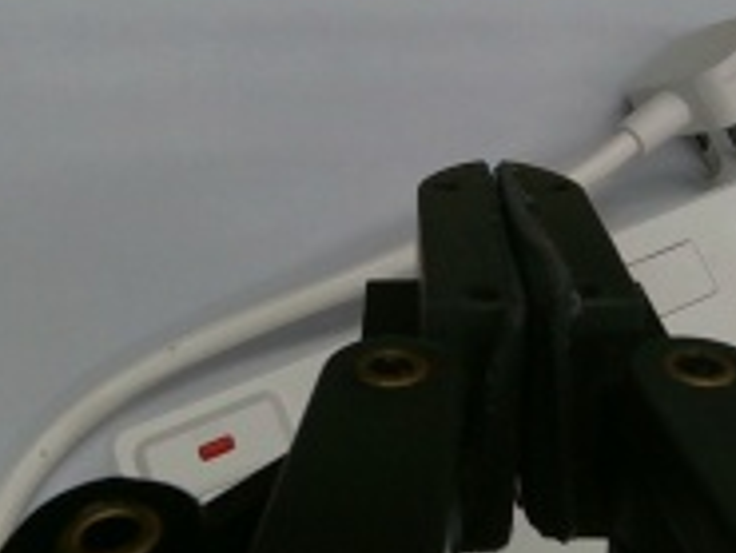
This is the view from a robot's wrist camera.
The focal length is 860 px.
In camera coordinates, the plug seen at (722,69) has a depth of 201 millimeters.
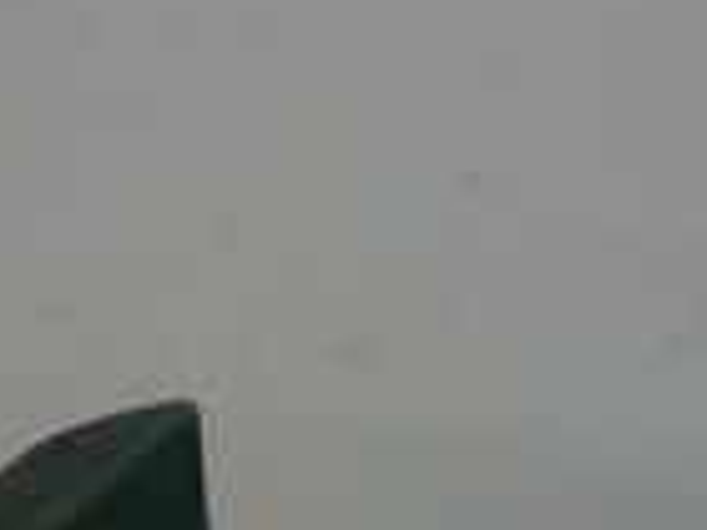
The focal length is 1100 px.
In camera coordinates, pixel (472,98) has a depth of 235 millimeters.
